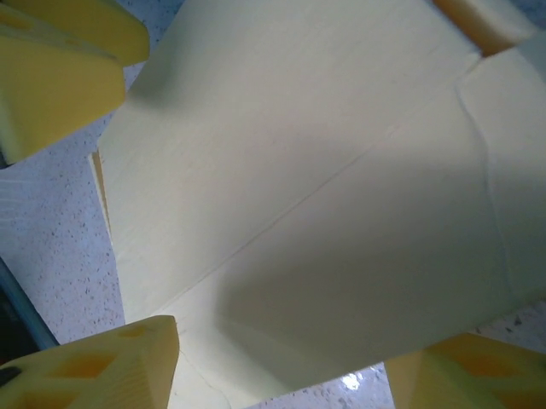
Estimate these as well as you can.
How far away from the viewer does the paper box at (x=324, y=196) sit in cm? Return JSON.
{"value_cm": 8.1}
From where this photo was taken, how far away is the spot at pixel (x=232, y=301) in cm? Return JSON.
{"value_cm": 10.2}
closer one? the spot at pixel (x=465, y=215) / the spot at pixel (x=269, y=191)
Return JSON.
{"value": "spot at pixel (x=465, y=215)"}
